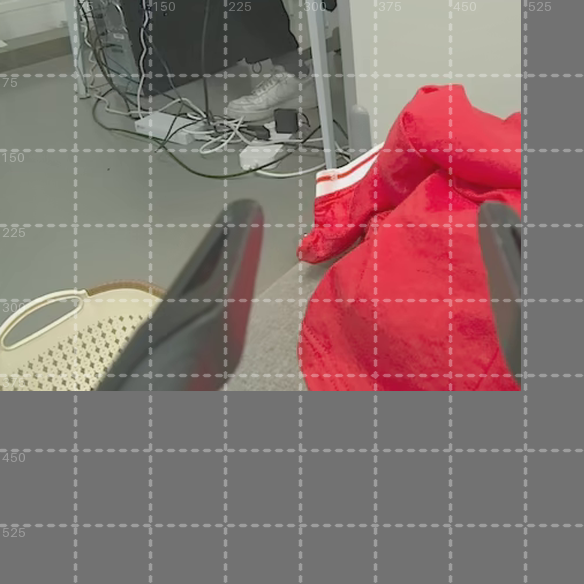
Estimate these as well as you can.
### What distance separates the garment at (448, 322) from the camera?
24.2 cm

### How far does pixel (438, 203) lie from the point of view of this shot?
29.7 cm

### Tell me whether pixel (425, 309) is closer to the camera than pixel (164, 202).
yes

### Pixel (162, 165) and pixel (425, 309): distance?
139.1 cm

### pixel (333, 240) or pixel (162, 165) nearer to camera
pixel (333, 240)

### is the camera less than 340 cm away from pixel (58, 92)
yes

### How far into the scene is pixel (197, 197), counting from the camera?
140.7 cm

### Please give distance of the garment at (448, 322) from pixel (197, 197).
118.7 cm

